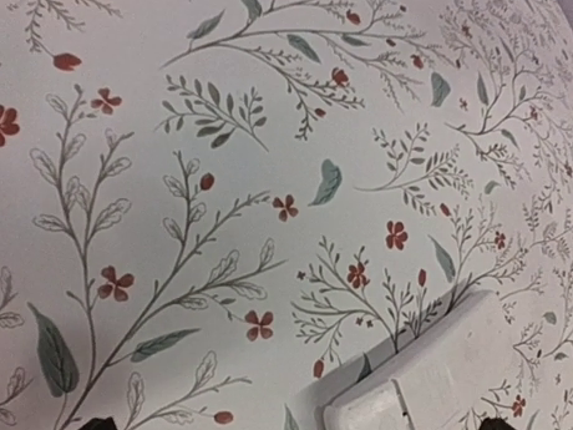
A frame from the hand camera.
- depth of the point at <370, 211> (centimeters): 21.9
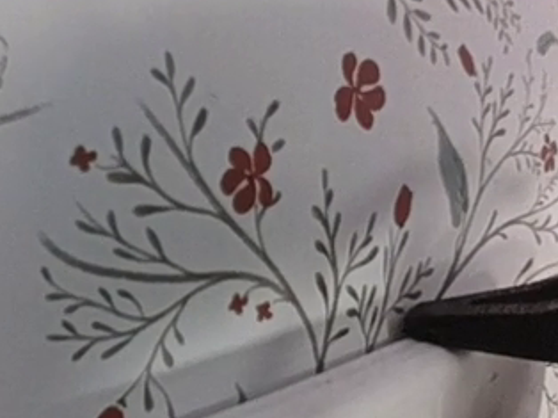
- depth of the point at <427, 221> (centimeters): 14.7
